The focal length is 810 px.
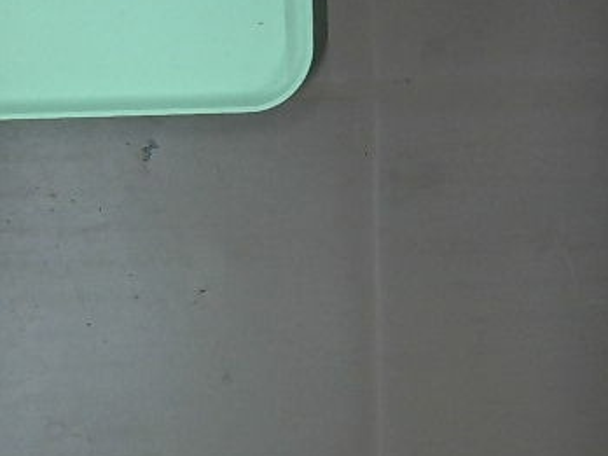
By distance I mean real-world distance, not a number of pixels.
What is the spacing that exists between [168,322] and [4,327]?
90mm

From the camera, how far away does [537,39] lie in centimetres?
41.8

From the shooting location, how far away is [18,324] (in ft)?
1.49

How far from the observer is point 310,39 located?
1.369 ft

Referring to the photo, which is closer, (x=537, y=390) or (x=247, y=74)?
(x=247, y=74)

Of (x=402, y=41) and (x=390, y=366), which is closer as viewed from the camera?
(x=402, y=41)

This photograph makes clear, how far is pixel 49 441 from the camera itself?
46.6 cm

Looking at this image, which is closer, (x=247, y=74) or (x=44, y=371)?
(x=247, y=74)

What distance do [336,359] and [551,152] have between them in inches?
6.40

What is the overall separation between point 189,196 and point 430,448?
0.20 meters

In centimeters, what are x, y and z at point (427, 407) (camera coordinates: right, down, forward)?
(7.0, 10.3, 45.8)

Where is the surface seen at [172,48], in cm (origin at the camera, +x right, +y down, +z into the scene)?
(-6.7, -9.2, 42.1)

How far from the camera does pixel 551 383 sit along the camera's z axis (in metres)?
0.45

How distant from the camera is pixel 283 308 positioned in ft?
1.47

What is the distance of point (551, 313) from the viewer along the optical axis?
446 millimetres

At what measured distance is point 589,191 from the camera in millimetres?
432

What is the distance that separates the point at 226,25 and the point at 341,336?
0.18 metres

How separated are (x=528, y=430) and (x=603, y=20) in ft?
0.76

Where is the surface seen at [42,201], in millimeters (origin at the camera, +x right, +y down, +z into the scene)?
(-139, -14, 439)

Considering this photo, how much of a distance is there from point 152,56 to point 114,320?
145 mm

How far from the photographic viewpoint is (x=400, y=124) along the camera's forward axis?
0.43 metres
